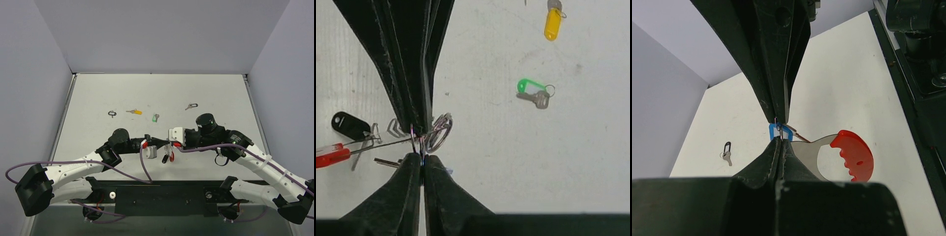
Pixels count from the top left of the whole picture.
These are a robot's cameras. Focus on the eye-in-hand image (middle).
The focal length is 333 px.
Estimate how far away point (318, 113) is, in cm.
35.0
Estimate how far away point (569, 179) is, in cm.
47.4
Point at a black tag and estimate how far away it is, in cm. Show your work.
Location: (351, 124)
Edges: (333, 117), (369, 136)
Size in the image = sqrt((369 - 333)**2 + (136 - 117)**2) = 41 px
Actual size ~ 4.3 cm
Depth = focal length * actual size / size in the image = 333 * 4.3 / 41 = 34.9 cm
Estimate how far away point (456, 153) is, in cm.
40.8
